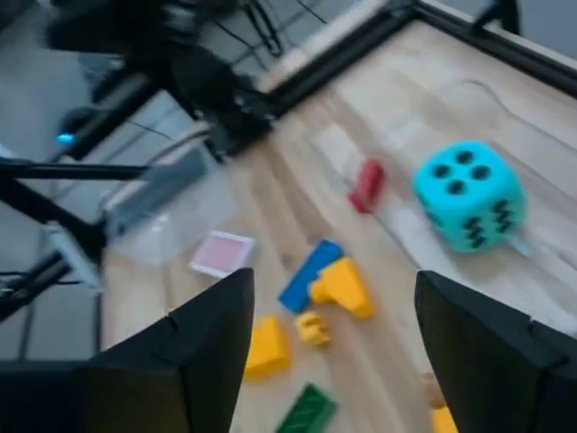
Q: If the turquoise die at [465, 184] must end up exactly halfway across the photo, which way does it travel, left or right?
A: left
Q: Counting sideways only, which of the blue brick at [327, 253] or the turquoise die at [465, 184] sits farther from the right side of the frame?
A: the blue brick
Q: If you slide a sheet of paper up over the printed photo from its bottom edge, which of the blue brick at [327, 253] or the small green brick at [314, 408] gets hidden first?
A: the small green brick
